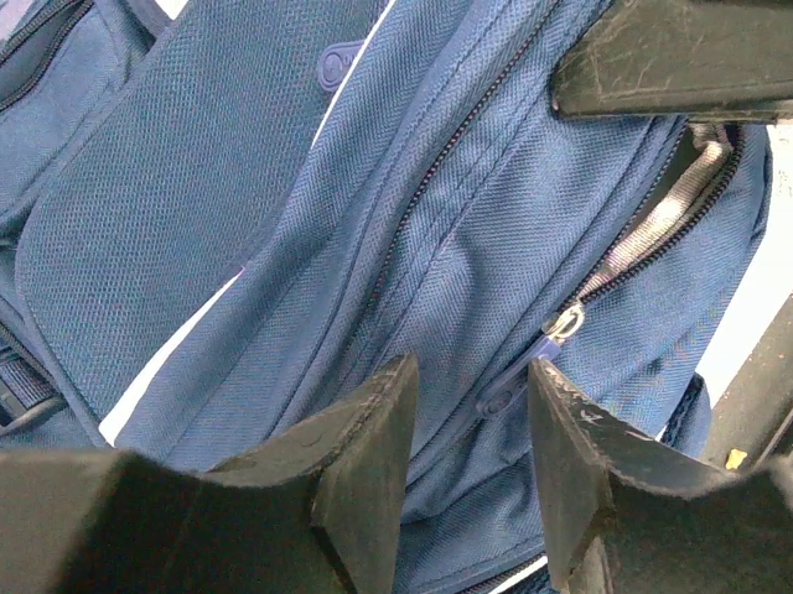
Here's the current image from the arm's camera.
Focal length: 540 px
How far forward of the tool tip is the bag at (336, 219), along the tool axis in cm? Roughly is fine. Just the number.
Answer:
3
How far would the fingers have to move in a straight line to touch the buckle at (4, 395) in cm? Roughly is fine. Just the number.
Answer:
23
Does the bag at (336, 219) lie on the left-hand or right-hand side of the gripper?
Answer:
left
